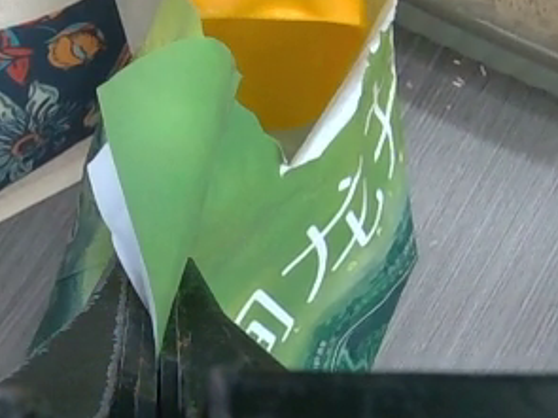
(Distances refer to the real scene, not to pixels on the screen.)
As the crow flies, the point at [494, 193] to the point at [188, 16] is 27.6 centimetres.
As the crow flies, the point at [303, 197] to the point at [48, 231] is 25.6 centimetres.
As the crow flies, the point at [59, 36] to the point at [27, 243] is 15.9 centimetres.
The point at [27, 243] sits 40.4 centimetres from the camera.
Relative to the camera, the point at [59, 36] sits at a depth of 28.2 centimetres.
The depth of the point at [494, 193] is 42.3 centimetres.
